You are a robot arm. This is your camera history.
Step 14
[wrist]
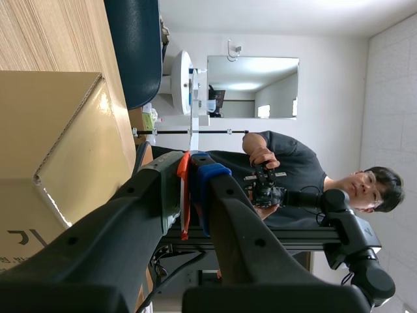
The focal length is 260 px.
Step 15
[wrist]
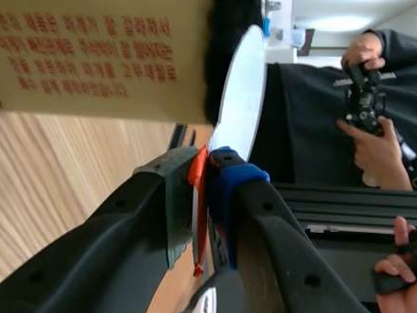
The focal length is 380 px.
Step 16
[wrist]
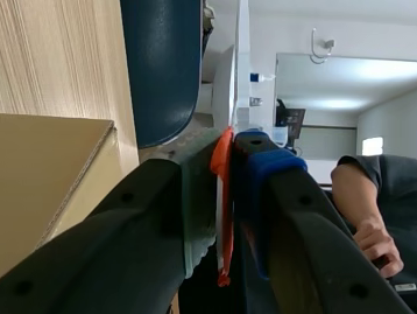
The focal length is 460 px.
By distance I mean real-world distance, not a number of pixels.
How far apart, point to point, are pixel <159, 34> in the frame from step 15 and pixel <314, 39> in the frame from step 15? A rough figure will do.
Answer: around 2.8 metres
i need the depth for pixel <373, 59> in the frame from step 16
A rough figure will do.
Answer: around 2.5 metres
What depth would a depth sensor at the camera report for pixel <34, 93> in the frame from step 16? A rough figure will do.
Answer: around 0.3 metres
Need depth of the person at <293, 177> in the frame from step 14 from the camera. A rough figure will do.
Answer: around 1.1 metres
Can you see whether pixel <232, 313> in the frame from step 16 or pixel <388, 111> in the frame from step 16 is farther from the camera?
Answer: pixel <388, 111> in the frame from step 16
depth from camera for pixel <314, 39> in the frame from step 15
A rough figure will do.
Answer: around 2.7 metres
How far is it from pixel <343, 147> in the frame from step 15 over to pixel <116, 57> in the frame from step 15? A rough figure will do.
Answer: around 0.8 metres
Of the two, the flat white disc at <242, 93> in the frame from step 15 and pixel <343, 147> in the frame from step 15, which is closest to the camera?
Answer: the flat white disc at <242, 93> in the frame from step 15
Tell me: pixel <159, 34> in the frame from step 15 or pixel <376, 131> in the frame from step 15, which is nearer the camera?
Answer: pixel <159, 34> in the frame from step 15
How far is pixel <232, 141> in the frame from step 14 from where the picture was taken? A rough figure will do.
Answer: around 2.7 metres
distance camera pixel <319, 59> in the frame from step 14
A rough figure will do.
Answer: around 2.5 metres
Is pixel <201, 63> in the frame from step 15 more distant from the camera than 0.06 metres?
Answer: yes
